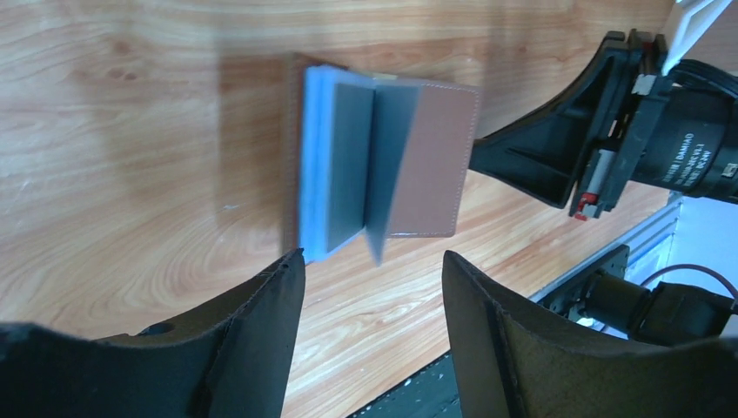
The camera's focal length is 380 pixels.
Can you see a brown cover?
Yes

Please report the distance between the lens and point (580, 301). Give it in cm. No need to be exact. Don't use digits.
Forty-eight centimetres

